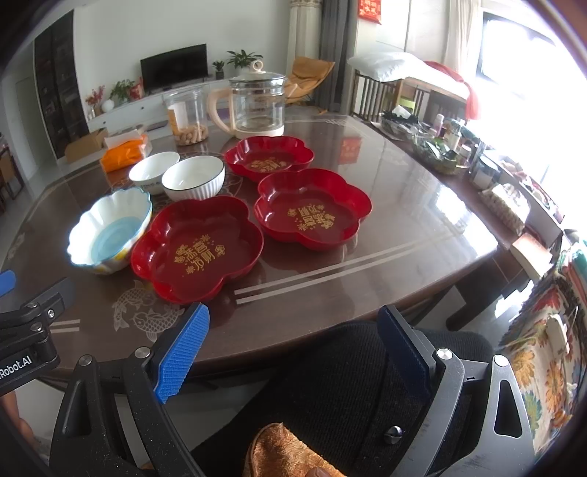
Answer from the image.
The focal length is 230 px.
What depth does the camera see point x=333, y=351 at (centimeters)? 19.3 centimeters or so.
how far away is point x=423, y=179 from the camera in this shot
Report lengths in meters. Roughly 0.476 meters.
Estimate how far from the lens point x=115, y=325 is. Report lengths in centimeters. Approximately 21.8 centimeters.
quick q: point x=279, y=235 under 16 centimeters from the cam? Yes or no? No
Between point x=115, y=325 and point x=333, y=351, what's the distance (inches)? About 10.7 inches apart.
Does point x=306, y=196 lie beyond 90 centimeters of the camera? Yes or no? No
